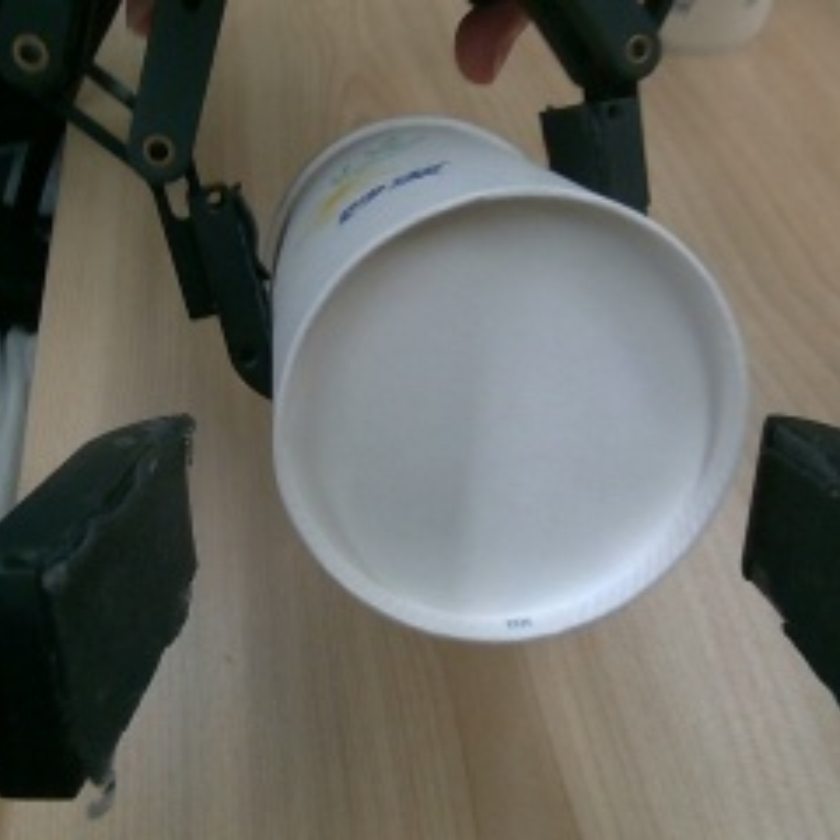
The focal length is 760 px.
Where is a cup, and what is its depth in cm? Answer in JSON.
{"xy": [516, 393], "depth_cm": 8.9}
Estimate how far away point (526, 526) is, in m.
0.095
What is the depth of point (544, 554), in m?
0.096
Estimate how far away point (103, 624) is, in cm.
7.1
